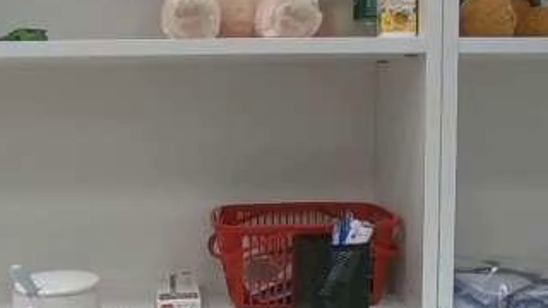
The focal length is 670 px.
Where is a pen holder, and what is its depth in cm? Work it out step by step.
Pixel: (331, 276)
Opposite edges: (295, 286), (369, 286)
Span in pixels = 369 − 295 = 74 px
Actual span ≈ 8.7 cm
Depth = focal length × actual span / span in pixels = 670 × 8.7 / 74 = 78.8 cm
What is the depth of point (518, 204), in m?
1.053
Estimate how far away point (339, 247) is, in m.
0.772
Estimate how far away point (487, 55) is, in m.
0.832
